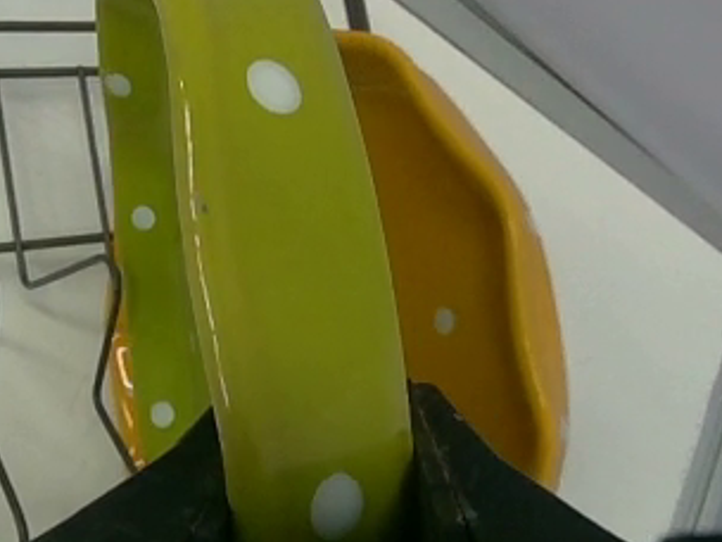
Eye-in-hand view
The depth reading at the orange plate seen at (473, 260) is 203 millimeters.
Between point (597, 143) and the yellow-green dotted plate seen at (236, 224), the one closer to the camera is the yellow-green dotted plate seen at (236, 224).
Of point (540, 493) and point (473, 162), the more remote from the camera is point (473, 162).
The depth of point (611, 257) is 468 millimeters.
